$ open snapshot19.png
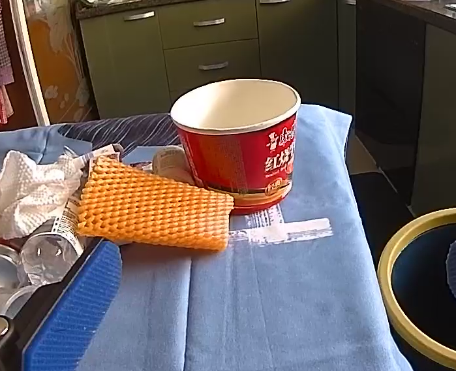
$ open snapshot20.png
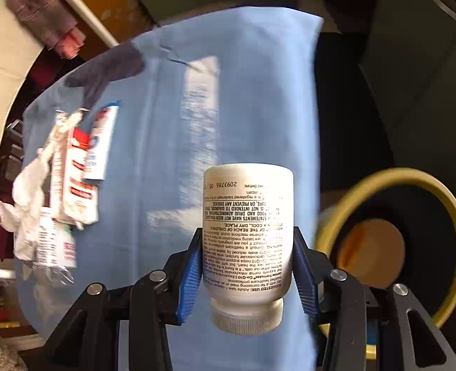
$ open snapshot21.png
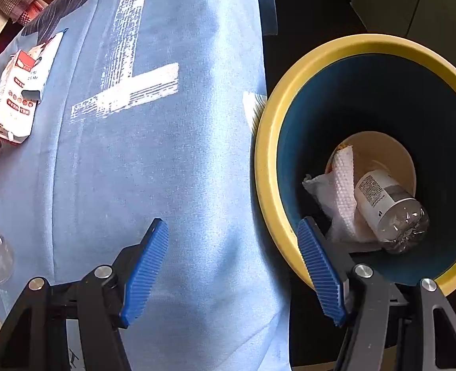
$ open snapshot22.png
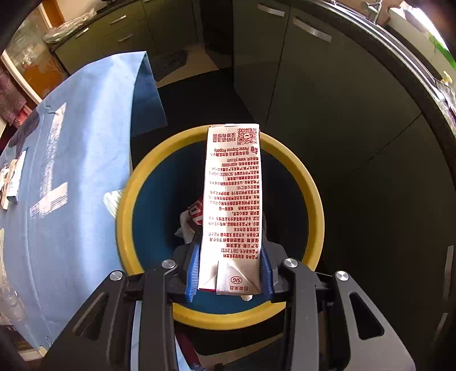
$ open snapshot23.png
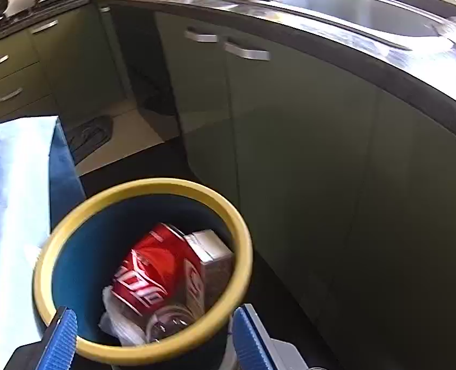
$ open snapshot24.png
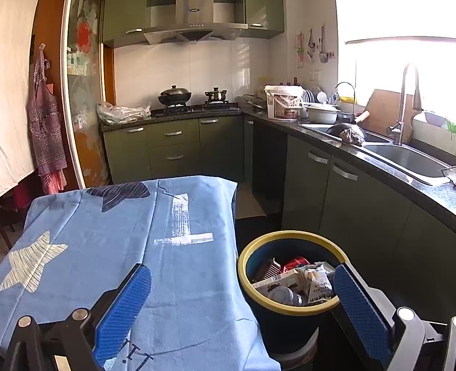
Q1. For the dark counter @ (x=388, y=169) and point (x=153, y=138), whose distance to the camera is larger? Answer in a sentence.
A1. The farther one is point (x=153, y=138).

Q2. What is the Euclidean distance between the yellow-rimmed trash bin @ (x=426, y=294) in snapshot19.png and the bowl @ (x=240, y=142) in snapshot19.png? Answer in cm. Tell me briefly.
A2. roughly 32.0 centimetres

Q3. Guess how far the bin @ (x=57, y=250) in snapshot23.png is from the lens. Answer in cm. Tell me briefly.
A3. 33.7 centimetres from the camera.

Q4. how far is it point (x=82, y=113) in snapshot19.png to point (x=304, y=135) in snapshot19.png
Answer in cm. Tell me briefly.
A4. Estimated: 159.7 centimetres.

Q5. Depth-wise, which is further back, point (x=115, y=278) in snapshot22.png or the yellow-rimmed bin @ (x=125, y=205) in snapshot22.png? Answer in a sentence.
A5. I think the yellow-rimmed bin @ (x=125, y=205) in snapshot22.png.

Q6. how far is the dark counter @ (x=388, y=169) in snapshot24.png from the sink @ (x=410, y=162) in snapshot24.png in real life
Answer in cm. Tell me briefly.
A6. ~44.0 centimetres

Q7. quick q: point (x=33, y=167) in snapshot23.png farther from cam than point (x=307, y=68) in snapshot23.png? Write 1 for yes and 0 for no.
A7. 0

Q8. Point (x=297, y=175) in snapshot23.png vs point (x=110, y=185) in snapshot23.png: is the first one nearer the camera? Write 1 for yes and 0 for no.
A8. 1

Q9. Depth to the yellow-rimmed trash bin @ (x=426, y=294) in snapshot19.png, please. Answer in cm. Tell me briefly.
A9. Somewhere near 46.4 centimetres.

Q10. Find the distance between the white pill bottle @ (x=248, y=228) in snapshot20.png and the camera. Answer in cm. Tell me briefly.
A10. Depth: 9.0 centimetres.

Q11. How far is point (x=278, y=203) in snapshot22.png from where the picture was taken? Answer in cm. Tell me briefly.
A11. 24.4 centimetres, roughly.

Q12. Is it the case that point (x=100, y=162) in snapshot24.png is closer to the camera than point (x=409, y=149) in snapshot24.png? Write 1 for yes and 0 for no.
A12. 0

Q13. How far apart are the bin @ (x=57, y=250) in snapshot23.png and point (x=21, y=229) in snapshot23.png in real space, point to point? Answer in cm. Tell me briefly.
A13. ~4.9 centimetres

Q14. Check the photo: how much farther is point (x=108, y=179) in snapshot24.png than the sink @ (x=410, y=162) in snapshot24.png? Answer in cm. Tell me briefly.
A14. By about 113.7 centimetres.

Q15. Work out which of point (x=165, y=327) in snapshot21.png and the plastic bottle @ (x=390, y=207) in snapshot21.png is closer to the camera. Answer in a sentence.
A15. That's point (x=165, y=327) in snapshot21.png.

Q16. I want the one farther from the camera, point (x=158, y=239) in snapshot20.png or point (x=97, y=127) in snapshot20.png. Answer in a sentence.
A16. My answer is point (x=97, y=127) in snapshot20.png.

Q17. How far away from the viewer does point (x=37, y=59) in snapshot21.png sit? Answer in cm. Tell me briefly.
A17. Around 20.9 centimetres.

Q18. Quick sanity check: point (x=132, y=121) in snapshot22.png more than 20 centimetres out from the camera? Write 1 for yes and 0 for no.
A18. 1

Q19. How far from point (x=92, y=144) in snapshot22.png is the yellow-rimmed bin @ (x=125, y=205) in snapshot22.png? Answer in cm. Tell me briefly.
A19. About 8.8 centimetres apart.

